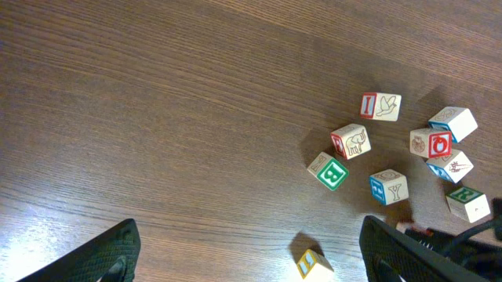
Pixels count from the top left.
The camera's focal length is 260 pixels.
the numeral block at (450, 167) measured width: 4.0 centimetres
